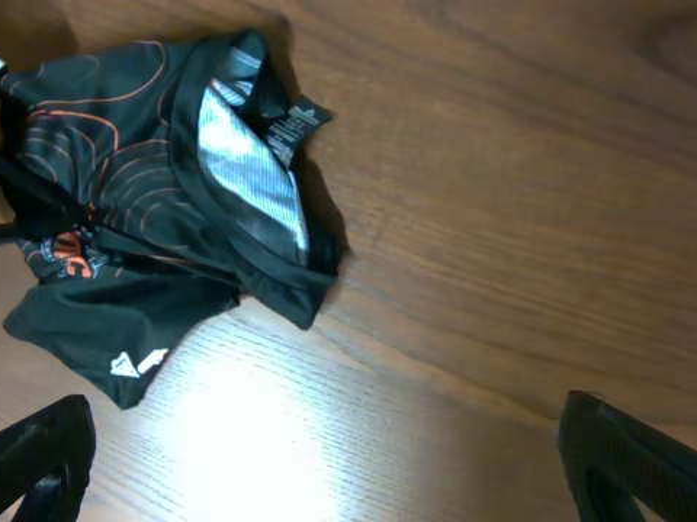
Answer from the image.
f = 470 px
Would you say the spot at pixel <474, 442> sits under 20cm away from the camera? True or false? false
